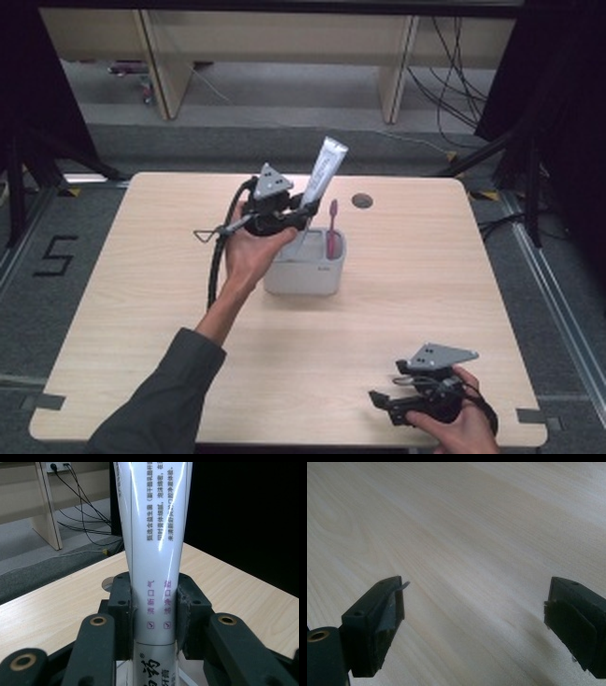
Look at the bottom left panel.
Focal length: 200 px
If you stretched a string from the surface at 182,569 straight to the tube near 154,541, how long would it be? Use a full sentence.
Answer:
Measured in 3D, the distance from the surface at 182,569 to the tube near 154,541 is 15.2 inches.
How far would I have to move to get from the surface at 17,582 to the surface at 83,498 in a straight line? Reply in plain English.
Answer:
Straight-line distance, the surface at 17,582 to the surface at 83,498: 31.0 inches.
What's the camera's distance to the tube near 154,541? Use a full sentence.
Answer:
Relative to the camera, the tube near 154,541 sits at a depth of 3.4 inches.
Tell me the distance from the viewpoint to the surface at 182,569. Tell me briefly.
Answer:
The depth of the surface at 182,569 is 18.4 inches.
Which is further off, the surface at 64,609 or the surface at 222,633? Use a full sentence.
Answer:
Comparing the surface at 222,633 and the surface at 64,609, the more distant object is the surface at 64,609.
